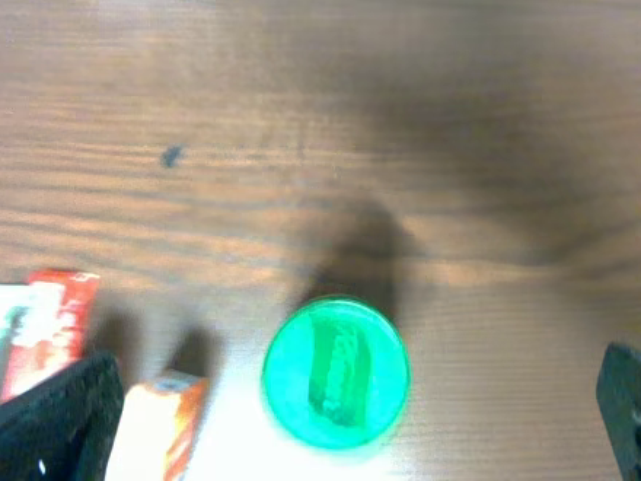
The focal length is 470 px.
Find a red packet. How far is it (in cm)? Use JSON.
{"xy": [53, 322], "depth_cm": 27.6}
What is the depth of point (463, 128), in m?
0.310
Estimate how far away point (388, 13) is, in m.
0.321
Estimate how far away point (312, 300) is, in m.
0.290
